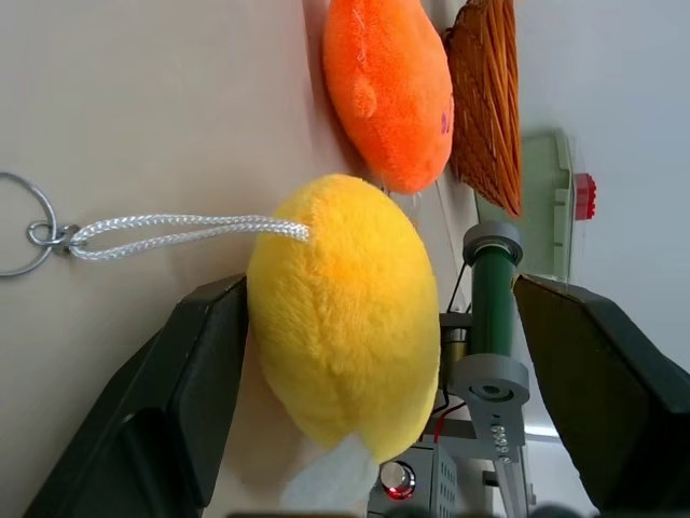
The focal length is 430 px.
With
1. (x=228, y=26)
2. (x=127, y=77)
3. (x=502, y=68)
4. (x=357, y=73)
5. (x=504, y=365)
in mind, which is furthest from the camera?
(x=502, y=68)

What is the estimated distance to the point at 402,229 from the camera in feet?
0.326

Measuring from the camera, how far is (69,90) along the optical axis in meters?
0.077

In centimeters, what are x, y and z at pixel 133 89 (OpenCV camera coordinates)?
(-4.5, -3.6, 8.9)

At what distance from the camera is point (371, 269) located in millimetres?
88

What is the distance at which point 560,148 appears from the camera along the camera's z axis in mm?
676

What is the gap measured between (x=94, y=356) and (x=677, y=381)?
96mm

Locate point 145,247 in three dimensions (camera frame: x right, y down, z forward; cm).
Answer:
(-4.1, -0.3, 8.8)

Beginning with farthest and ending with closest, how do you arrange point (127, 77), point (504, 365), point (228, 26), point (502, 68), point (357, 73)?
point (502, 68)
point (504, 365)
point (357, 73)
point (228, 26)
point (127, 77)

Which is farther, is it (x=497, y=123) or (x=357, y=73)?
(x=497, y=123)

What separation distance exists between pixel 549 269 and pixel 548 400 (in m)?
0.708

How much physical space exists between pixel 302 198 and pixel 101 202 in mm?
39

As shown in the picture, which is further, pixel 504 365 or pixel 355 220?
pixel 504 365

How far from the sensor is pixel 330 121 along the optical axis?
0.180 m

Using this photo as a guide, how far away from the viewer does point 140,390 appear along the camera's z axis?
2.38 inches

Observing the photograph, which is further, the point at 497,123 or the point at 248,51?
the point at 497,123

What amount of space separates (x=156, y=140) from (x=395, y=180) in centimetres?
11.8

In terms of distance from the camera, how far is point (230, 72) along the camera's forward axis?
0.393ft

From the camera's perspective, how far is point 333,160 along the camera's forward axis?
0.182 meters

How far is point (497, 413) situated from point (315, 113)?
0.193m

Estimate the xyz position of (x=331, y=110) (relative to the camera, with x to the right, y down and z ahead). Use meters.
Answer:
(-0.006, -0.064, 0.181)

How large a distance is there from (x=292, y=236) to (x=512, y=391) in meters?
0.187

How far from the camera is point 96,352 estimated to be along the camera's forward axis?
78 mm
